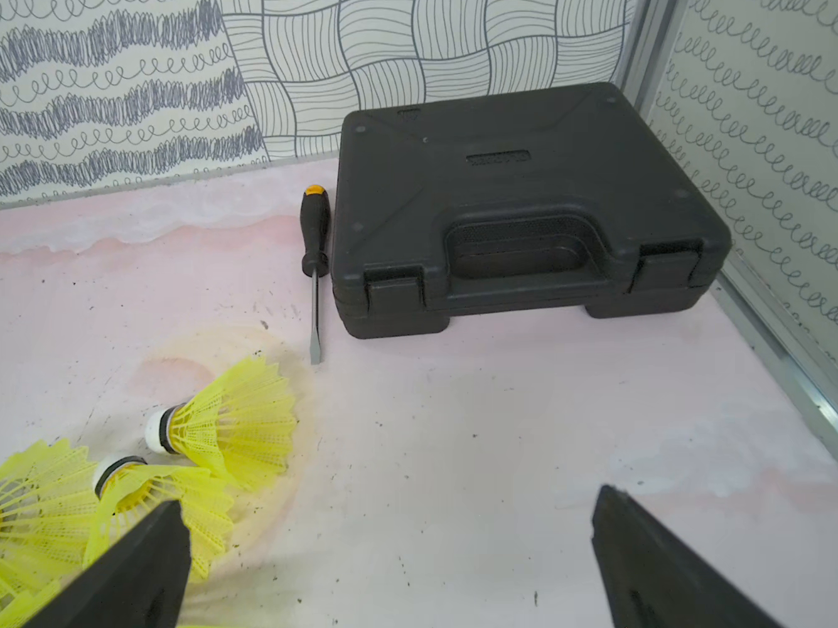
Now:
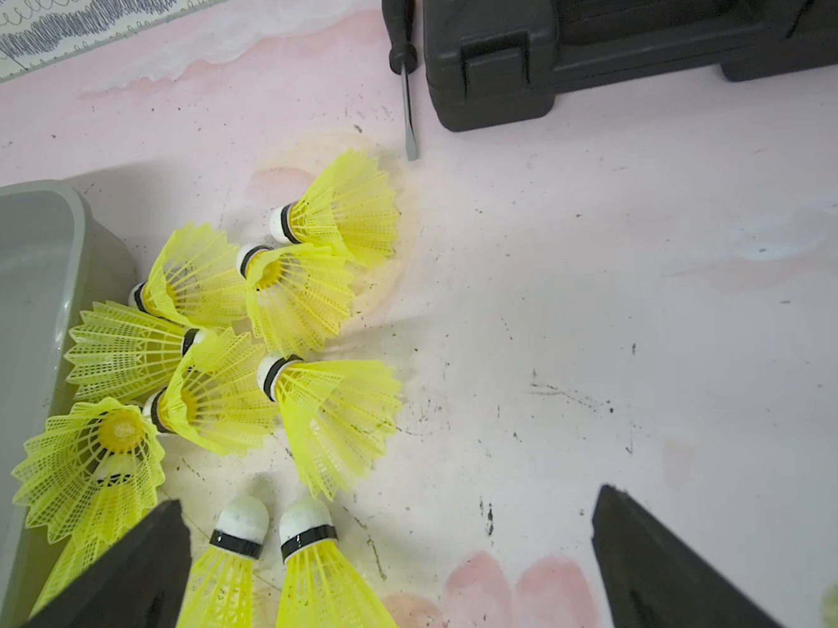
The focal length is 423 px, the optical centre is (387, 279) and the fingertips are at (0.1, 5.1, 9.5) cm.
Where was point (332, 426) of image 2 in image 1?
out of view
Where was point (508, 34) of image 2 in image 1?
[405, 266]
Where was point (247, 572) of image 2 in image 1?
out of view
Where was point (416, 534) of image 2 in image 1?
out of view
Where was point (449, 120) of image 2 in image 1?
[354, 329]
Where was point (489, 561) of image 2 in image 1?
out of view
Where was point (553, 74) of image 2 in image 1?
[447, 301]
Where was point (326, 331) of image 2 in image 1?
[192, 572]
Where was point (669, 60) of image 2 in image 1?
[541, 299]
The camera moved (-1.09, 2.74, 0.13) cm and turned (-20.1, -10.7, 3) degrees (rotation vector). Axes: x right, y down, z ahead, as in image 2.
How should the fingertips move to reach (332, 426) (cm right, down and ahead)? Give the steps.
Match in image 1: out of view, so can't triangulate
Depth by eye ≈ 20.6 cm
Right of the camera ≈ -2.7 cm
Down from the camera ≈ 6.7 cm
From the fingertips = (right, down, depth) - fingertips = (-2.7, 6.7, 20.6) - (0.1, 5.1, 9.5) = (-2.8, 1.6, 11.1) cm
Would closing now pinch that exact spot? no
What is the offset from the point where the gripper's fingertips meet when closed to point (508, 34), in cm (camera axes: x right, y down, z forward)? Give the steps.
Match in image 1: (405, 266)
Lens distortion: small, but non-square pixels can throw off triangulation
Depth by eye ≈ 21.7 cm
Right of the camera ≈ 6.2 cm
Down from the camera ≈ -11.8 cm
From the fingertips = (right, down, depth) - fingertips = (6.2, -11.8, 21.7) - (0.1, 5.1, 9.5) = (6.1, -16.9, 12.2) cm
Would closing now pinch that exact spot? no
